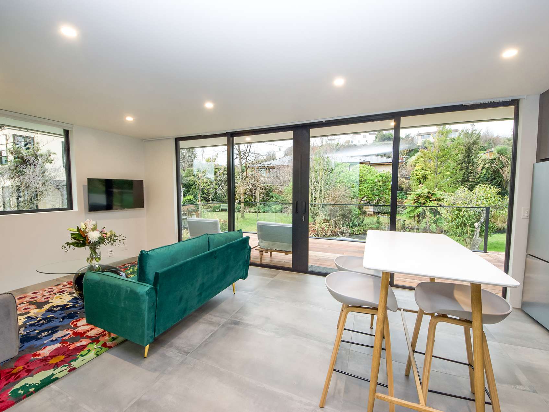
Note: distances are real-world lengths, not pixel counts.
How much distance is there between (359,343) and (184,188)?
423 cm

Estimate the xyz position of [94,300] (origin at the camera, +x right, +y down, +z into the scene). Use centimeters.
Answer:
(-162, 84, 208)

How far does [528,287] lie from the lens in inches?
106

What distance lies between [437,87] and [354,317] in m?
2.63

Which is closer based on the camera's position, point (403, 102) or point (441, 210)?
point (403, 102)

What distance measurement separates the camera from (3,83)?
231 centimetres

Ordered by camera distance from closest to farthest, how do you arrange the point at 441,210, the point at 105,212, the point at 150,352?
the point at 150,352, the point at 441,210, the point at 105,212

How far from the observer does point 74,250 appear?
393cm

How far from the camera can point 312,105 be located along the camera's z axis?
9.84 ft

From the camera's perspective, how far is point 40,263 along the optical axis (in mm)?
3514

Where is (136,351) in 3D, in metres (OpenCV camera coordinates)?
(-1.23, 1.29, 2.07)

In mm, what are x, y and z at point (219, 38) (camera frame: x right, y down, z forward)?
(-387, -1175, 1648)

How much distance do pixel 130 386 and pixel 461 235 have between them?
14.1 ft

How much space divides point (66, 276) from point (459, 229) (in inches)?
248

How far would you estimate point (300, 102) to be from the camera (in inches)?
114

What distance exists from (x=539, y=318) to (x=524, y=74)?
8.04 ft

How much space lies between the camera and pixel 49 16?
1.42 m

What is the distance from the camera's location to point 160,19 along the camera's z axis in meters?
1.46

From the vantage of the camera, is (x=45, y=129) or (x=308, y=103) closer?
(x=308, y=103)

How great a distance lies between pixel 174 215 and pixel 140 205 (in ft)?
2.47

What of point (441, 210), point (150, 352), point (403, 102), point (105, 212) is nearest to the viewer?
point (150, 352)

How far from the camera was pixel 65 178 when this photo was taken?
3916mm

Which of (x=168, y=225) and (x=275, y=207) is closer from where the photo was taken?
(x=275, y=207)
